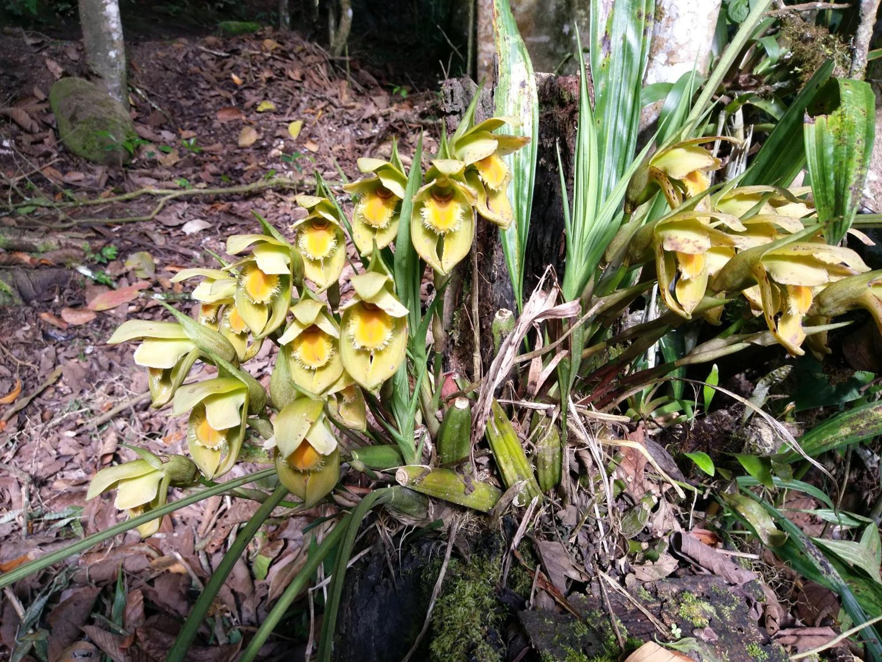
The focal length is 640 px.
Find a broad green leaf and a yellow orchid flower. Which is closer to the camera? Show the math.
Broad green leaf: pixel (839, 152), depth: about 57.3 cm
Yellow orchid flower: pixel (788, 280), depth: about 46.2 cm
Depths: 46.2 < 57.3
Closer: yellow orchid flower
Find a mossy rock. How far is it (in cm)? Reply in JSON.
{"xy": [91, 122], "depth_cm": 151.0}
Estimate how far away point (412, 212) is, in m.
0.472
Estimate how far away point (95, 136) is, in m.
1.510
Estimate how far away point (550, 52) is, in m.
1.182
